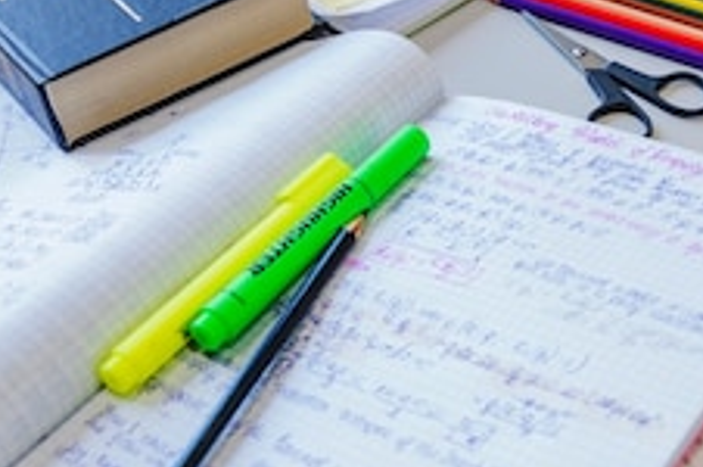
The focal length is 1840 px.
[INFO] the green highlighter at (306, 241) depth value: 0.642 meters
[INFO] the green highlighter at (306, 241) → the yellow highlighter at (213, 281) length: 0.035 meters
